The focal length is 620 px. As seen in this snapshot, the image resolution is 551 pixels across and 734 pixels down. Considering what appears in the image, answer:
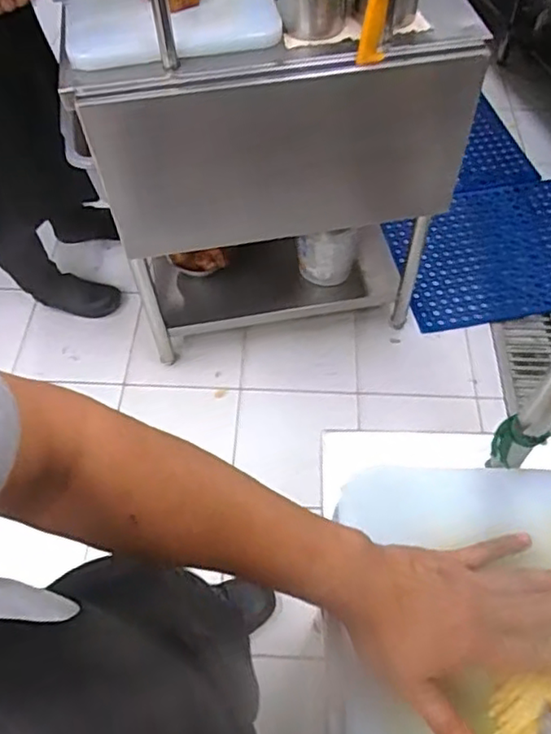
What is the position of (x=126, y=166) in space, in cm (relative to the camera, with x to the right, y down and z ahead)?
(-26.7, -36.0, 108.5)

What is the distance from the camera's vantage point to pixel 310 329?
1.79m

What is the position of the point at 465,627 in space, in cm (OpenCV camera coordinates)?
(13.4, 18.2, 45.5)

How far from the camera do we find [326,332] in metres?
1.79

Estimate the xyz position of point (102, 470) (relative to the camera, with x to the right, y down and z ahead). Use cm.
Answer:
(-10.1, 5.9, 36.9)

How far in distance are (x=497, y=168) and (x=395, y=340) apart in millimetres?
831

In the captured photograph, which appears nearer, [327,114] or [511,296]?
[327,114]

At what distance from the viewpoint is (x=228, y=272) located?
1.68m

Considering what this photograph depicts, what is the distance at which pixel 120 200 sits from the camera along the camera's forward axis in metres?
1.15

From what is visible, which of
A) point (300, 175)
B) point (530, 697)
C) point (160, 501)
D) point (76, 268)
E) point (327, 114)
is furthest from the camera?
point (76, 268)

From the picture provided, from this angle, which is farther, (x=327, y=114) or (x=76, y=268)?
(x=76, y=268)

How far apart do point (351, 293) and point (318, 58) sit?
31.14 inches

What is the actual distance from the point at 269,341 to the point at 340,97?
0.87 metres

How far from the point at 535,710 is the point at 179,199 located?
973 mm

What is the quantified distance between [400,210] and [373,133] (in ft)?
0.66

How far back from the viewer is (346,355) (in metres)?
1.76

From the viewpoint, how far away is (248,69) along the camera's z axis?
994 mm

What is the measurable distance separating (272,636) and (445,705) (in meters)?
1.00

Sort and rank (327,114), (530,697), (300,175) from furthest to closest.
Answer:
(300,175) > (327,114) > (530,697)

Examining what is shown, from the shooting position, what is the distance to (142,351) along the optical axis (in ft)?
6.05

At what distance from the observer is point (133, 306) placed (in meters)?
1.86

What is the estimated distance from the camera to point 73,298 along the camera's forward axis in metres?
1.86

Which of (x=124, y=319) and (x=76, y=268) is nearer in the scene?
(x=124, y=319)
